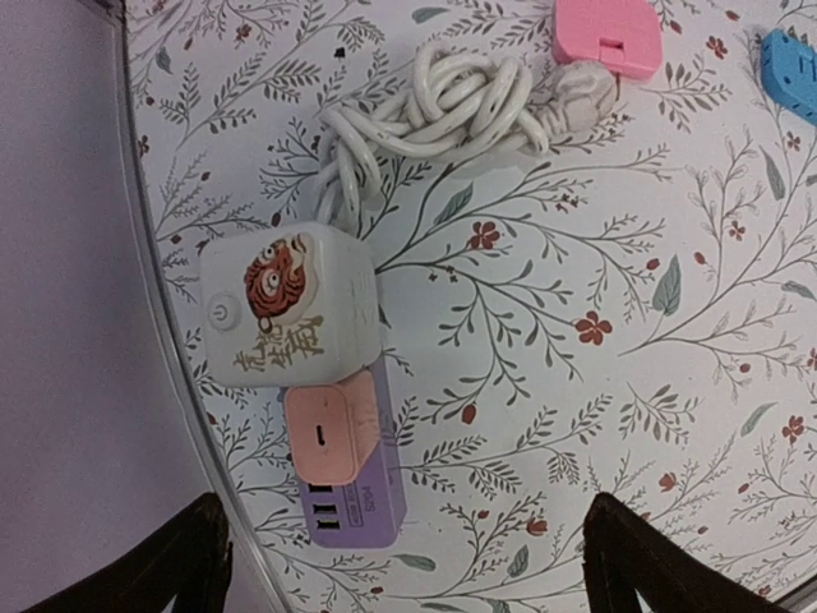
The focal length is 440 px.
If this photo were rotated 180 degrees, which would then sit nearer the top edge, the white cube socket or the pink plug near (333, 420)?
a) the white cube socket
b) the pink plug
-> b
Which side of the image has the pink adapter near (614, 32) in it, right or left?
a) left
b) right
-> b
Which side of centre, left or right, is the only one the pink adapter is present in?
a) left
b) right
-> b
